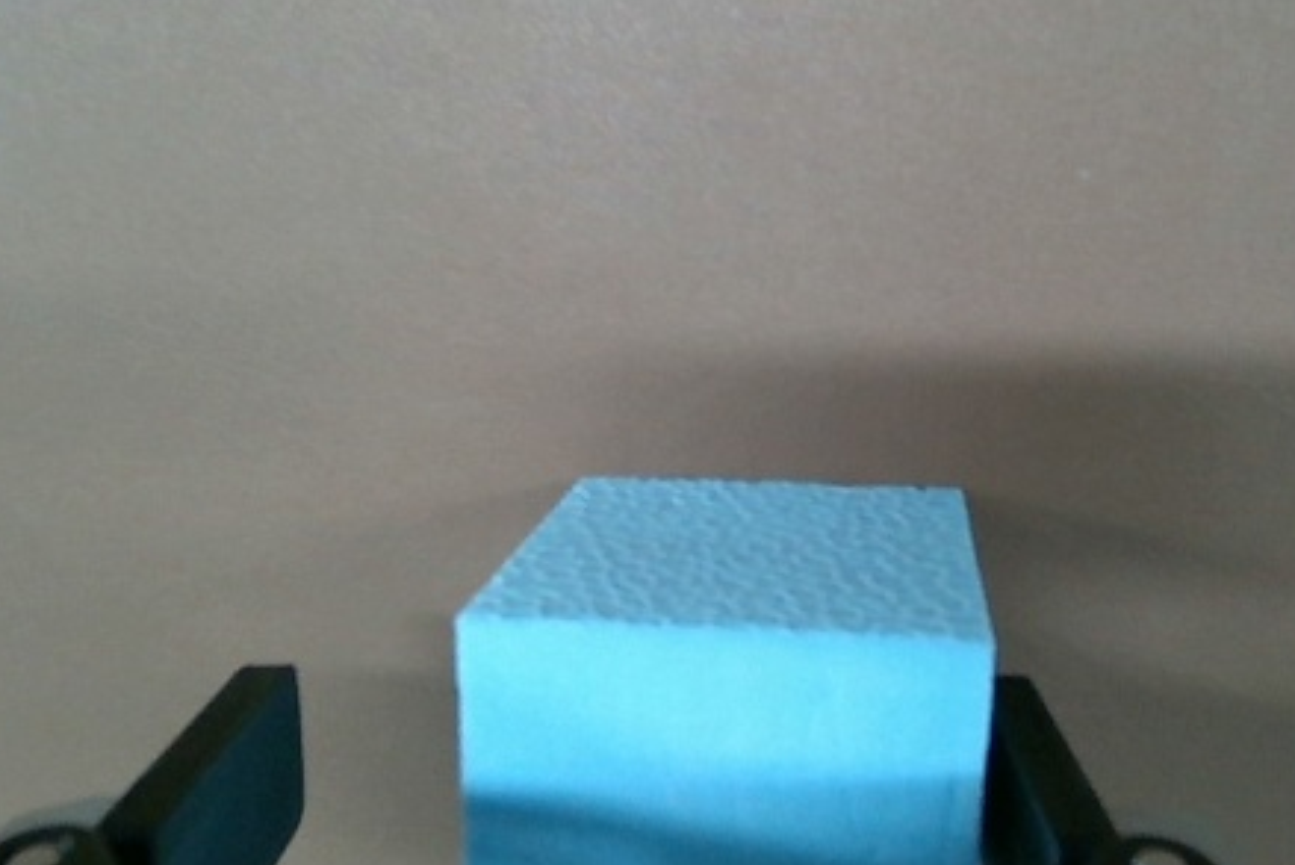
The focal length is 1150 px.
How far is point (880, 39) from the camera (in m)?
0.166
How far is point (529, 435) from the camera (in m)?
0.180
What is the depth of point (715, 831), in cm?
12.5
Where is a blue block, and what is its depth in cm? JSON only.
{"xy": [724, 683], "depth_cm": 12.3}
